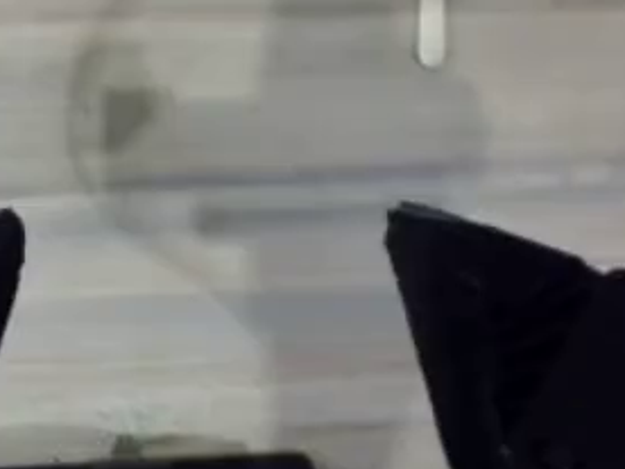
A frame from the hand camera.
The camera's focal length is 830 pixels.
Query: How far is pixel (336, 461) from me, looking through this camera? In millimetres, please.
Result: 490 mm
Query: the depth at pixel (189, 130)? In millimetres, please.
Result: 421 mm
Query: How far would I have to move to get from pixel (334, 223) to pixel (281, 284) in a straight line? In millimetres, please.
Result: 43 mm
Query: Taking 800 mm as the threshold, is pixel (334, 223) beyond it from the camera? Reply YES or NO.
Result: NO
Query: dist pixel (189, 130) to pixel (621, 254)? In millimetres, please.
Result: 249 mm
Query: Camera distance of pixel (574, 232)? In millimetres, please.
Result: 477 mm
